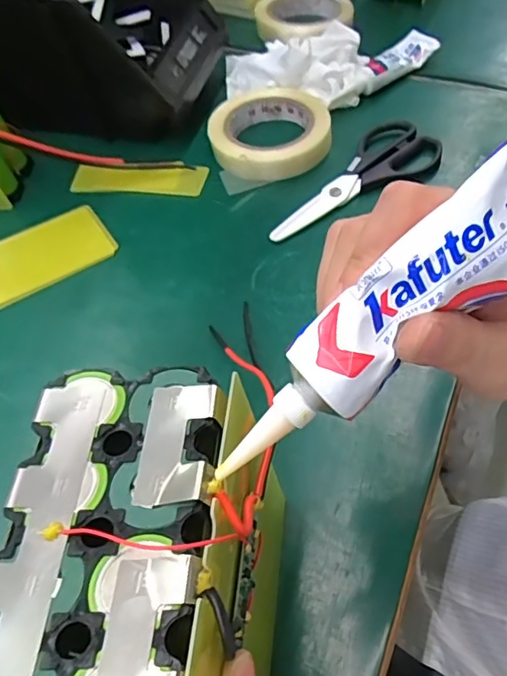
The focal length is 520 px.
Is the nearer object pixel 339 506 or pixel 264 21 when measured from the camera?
pixel 339 506

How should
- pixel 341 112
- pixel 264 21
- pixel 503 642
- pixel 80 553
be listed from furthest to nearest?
pixel 264 21 > pixel 341 112 > pixel 503 642 > pixel 80 553

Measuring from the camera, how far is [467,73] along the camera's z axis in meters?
0.594

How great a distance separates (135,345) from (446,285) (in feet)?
1.029

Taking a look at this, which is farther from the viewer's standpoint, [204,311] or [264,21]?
[264,21]

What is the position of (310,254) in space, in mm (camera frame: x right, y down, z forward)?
(53, -65, 458)

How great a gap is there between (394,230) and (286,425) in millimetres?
70

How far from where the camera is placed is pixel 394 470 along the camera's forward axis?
314mm

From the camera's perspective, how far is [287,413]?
0.172 meters

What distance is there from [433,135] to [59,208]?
0.352m

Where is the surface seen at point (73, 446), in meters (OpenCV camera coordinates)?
(-0.064, 0.043, 0.209)

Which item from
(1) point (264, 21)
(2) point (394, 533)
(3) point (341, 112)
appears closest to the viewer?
(2) point (394, 533)

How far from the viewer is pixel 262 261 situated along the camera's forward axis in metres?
0.461

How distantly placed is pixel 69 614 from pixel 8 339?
1.044ft

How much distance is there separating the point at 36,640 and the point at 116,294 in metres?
0.328

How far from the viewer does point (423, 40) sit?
61.6 centimetres

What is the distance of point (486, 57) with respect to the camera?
0.620 meters

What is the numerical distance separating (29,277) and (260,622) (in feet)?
1.127

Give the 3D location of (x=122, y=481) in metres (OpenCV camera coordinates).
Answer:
(-0.045, 0.053, 0.196)

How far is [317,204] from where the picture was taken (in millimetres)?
490

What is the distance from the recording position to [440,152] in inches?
20.03

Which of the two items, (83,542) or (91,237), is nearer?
(83,542)

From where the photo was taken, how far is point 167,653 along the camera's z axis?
15.5 centimetres
